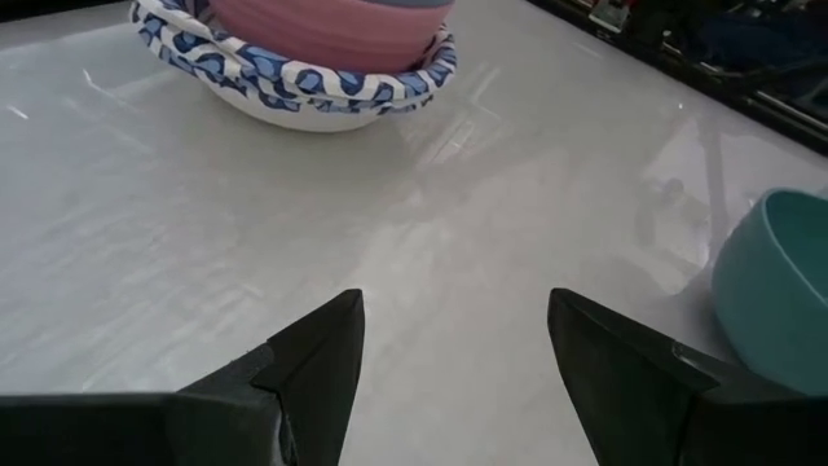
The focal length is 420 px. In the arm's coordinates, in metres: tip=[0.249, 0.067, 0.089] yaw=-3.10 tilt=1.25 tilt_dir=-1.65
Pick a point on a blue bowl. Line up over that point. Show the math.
Blue bowl: pixel (771, 264)
Going straight down, the gripper lands at: (375, 441)
Gap right in the image ≈ 0.184 m
Gap up in the image ≈ 0.083 m
Image right, in the arm's axes = (cos(yaw), sin(yaw)) = (cos(-3.10), sin(-3.10)) = (-0.999, -0.042)
Image up, in the arm's axes = (-sin(yaw), cos(yaw)) = (0.042, -0.999)
Move = gap right * image right + gap up * image up = 0.184 * (-0.999, -0.042) + 0.083 * (0.042, -0.999) = (-0.180, -0.091) m
Goal = tip + move = (0.249, 0.067) + (-0.180, -0.091) = (0.069, -0.024) m
Length of the move = sqrt((-0.180)^2 + (-0.091)^2) = 0.202 m
Lined up before the move (within 0.02 m)? 0.202 >= 0.02, so no
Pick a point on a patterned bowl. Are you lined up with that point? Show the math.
Patterned bowl: pixel (298, 95)
Going straight down, the gripper lands at: (375, 441)
Gap right in the image ≈ -0.064 m
Gap up in the image ≈ 0.104 m
Image right, in the arm's axes = (cos(yaw), sin(yaw)) = (cos(-3.10), sin(-3.10)) = (-0.999, -0.042)
Image up, in the arm's axes = (-sin(yaw), cos(yaw)) = (0.042, -0.999)
Move = gap right * image right + gap up * image up = -0.064 * (-0.999, -0.042) + 0.104 * (0.042, -0.999) = (0.068, -0.101) m
Goal = tip + move = (0.249, 0.067) + (0.068, -0.101) = (0.317, -0.034) m
Length of the move = sqrt(0.068^2 + (-0.101)^2) = 0.122 m
Lined up (within 0.02 m)? 0.122 >= 0.02, so no
